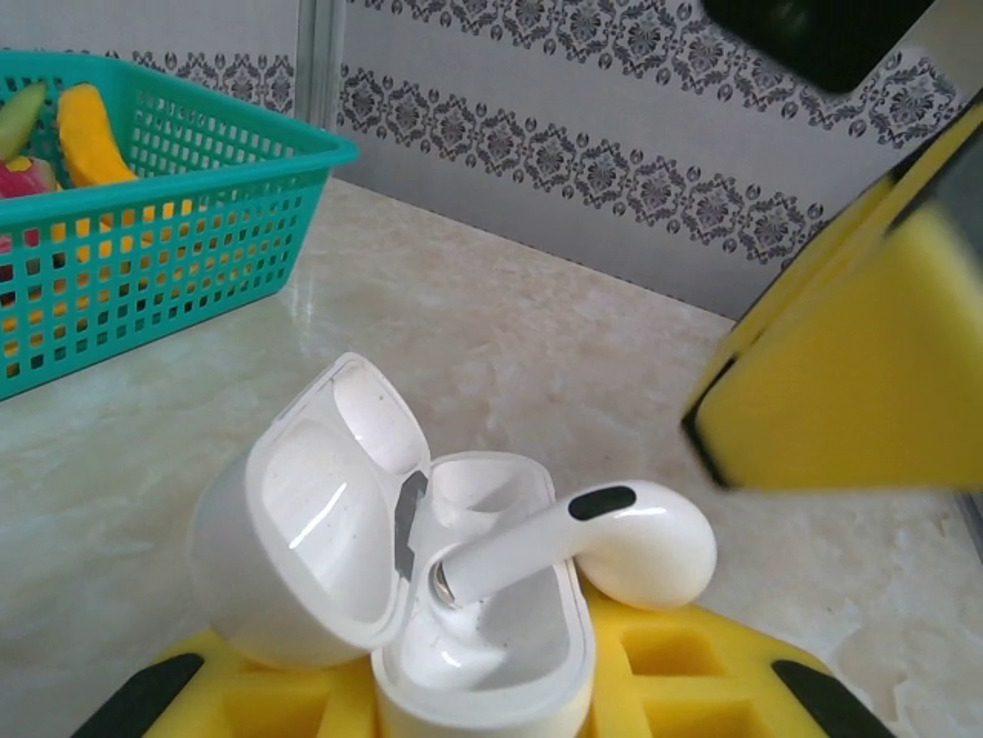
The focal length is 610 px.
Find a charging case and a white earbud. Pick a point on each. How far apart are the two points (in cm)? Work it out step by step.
Charging case: at (318, 534), depth: about 6.0 cm
White earbud: at (639, 538), depth: about 6.7 cm
Gap across the image: about 3.4 cm
Depth gap = 6.7 - 6.0 = 0.7 cm
Total distance = sqrt(gap across the image^2 + depth gap^2) = sqrt(3.4^2 + 0.7^2) = 3.5 cm
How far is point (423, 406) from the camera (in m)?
0.349
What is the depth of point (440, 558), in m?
0.071
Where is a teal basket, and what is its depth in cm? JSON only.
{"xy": [111, 268], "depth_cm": 28.4}
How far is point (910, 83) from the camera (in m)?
0.503
